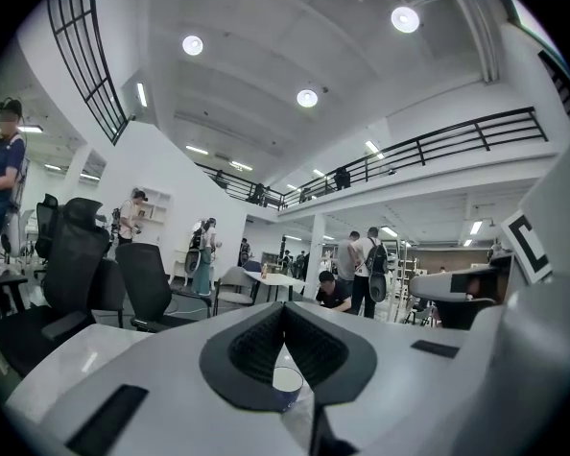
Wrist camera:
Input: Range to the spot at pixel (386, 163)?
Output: Looks like 2789 mm.
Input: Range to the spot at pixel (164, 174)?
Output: Looks like 2631 mm.
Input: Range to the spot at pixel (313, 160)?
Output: Looks like 5967 mm.
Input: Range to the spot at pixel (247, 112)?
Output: Looks like 4625 mm.
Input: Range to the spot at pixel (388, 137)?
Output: Looks like 4070 mm.
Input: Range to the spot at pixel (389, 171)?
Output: Looks like 2645 mm.
